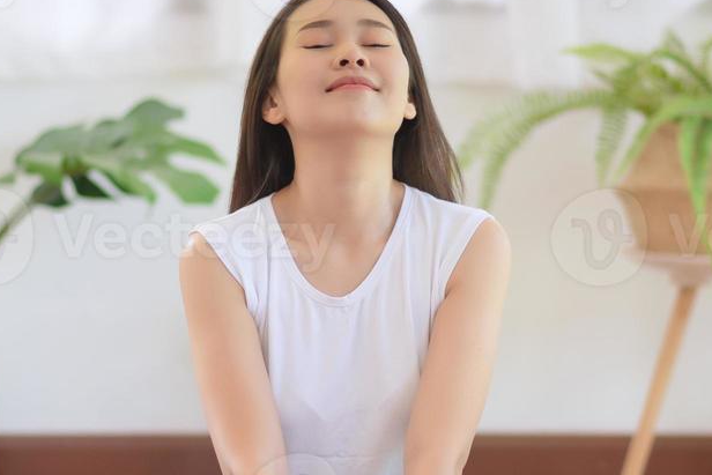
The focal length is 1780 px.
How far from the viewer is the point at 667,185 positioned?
8.45 feet

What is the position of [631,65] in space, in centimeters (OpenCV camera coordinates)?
(41, -26, 265)

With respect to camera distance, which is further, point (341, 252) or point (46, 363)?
point (46, 363)

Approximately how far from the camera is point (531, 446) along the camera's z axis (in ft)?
9.64

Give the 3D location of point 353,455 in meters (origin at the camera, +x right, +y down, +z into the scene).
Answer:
(0.00, 0.21, 1.70)

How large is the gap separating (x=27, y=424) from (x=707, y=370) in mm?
1146

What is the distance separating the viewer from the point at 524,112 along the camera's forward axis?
2.69 meters

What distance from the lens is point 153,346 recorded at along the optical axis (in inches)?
117

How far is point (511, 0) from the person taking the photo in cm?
287

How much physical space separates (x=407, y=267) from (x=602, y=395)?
1.32m

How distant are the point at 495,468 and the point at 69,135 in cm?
88

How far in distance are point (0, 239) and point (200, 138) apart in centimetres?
38

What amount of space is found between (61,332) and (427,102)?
1.33 meters

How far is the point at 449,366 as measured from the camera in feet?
5.46

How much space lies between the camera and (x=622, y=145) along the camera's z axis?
2928 mm

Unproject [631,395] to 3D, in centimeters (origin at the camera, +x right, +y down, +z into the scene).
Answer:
(46, 27, 298)

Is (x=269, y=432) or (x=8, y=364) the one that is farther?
(x=8, y=364)

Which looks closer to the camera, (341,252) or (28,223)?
(341,252)

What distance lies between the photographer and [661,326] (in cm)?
297

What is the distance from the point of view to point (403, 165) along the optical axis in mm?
1876

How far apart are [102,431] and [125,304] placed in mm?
220
